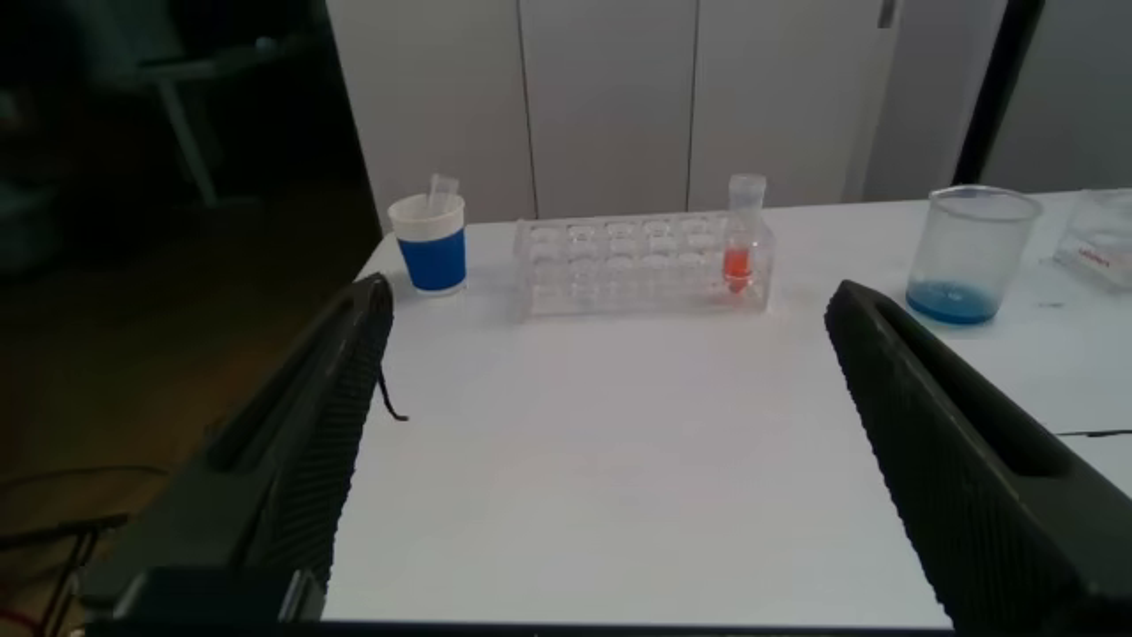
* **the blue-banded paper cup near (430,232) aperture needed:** 6.3 cm.
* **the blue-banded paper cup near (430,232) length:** 10.4 cm.
